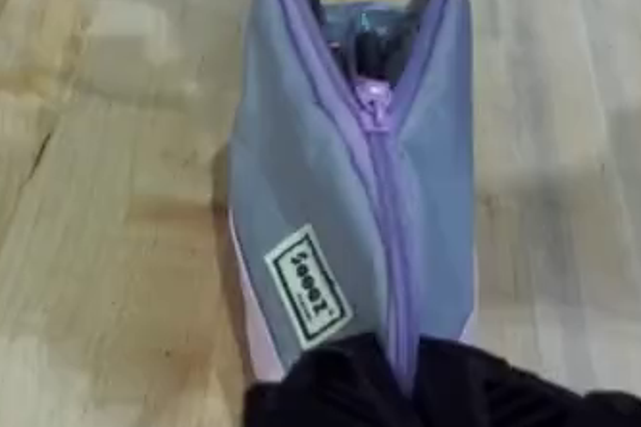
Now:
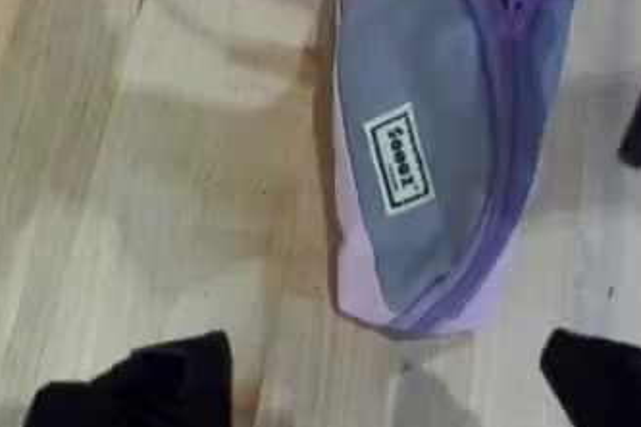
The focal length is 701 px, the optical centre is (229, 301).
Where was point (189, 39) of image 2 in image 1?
[84, 200]
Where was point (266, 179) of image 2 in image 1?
[170, 338]
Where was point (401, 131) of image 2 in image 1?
[305, 255]
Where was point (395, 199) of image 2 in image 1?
[310, 329]
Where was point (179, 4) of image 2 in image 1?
[76, 168]
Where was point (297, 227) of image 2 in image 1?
[208, 390]
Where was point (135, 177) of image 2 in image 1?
[14, 343]
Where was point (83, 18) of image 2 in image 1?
out of view
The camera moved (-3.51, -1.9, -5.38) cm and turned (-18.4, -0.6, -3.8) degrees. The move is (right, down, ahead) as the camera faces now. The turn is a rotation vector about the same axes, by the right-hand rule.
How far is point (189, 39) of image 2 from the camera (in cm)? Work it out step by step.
Same point in image 1: (84, 200)
Lens distortion: small
Corrected for the turn = (84, 200) rotated by (18.4, 0.6, 3.8) degrees = (92, -60)
Parallax in y = -60 - 39 = -99 px
Pixels from centre = -60 - 301 = -361 px
Depth = (focal length * move down - pixels from centre * move ahead) / parallax = (701 * (-1.9) - (-361) * (-5.38)) / (-99) = (-1331.9 - 1942.18) / (-99) = -3274.08 / (-99) = 33.1 cm
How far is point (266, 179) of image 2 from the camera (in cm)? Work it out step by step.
Same point in image 1: (170, 338)
Lens distortion: small
Corrected for the turn = (170, 338) rotated by (18.4, 0.6, 3.8) degrees = (181, 104)
Parallax in x = 181 - 266 = -85 px
Pixels from centre = 181 - 229 = -48 px
Depth = (focal length * move right - pixels from centre * move ahead) / parallax = (701 * (-3.51) - (-48) * (-5.38)) / (-85) = (-2460.51 - 258.24) / (-85) = -2718.75 / (-85) = 32.0 cm
